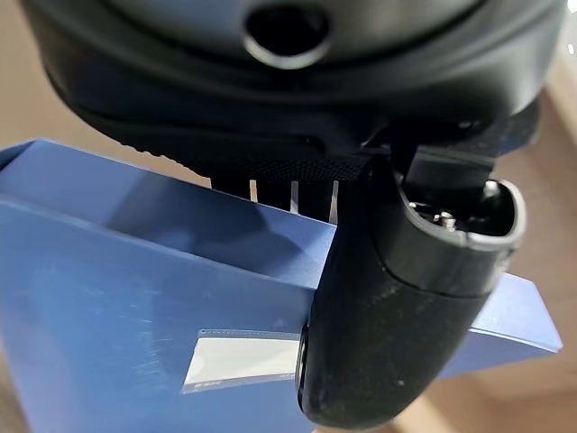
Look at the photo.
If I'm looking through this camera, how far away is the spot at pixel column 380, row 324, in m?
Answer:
0.070m
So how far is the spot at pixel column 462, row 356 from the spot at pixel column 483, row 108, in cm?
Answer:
11.9cm
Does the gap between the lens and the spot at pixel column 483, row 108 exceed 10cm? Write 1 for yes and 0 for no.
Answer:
0
